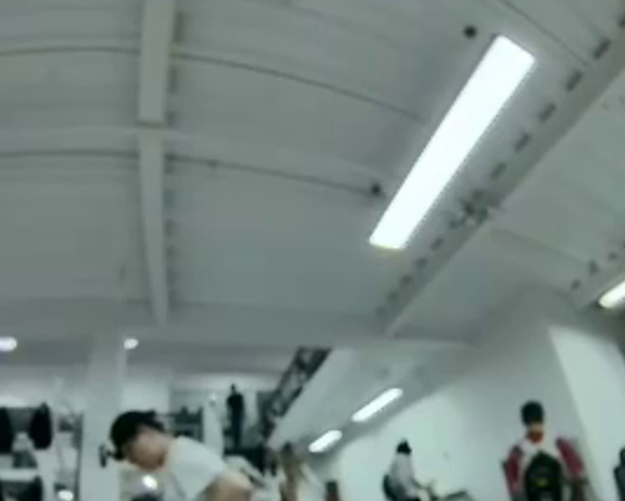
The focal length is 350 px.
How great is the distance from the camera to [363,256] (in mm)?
2820

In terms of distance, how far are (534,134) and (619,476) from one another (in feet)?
9.069

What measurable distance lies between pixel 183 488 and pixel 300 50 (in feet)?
6.239

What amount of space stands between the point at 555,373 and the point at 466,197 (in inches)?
71.68

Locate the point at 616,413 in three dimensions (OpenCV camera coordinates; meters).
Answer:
(3.019, 1.357, 2.492)

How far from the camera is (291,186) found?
224.1 cm

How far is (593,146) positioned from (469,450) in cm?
319.6

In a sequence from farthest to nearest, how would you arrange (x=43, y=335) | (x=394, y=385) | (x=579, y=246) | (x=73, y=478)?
(x=394, y=385)
(x=579, y=246)
(x=43, y=335)
(x=73, y=478)

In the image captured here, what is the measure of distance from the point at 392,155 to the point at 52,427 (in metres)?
2.501

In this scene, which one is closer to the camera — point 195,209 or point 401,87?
point 401,87

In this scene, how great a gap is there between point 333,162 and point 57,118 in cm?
141.3

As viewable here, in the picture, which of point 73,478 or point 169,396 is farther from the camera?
point 169,396

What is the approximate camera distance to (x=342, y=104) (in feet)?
6.214

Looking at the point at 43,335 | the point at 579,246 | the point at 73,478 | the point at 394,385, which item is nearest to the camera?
the point at 73,478

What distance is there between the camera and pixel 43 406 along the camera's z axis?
162.2 centimetres

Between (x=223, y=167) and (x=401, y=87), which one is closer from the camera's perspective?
(x=401, y=87)

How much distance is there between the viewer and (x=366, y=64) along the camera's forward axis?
5.737 feet

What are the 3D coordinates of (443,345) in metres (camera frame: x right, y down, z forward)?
(1.418, 0.964, 3.547)

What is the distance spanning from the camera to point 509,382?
3.076 m

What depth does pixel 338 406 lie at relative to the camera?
4620 millimetres

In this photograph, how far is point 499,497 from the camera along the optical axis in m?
2.634

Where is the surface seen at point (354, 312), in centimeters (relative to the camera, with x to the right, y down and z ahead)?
(41.0, 59.1, 340.9)

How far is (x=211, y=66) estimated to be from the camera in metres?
1.671
